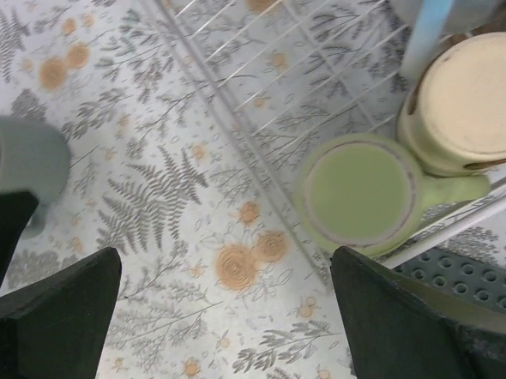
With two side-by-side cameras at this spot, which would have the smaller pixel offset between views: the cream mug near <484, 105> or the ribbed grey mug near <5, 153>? the ribbed grey mug
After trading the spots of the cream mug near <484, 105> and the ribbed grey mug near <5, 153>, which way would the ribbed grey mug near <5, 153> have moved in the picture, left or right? right
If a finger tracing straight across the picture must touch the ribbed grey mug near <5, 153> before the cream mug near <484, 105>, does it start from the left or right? left
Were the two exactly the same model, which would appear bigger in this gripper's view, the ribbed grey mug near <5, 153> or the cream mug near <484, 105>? the cream mug
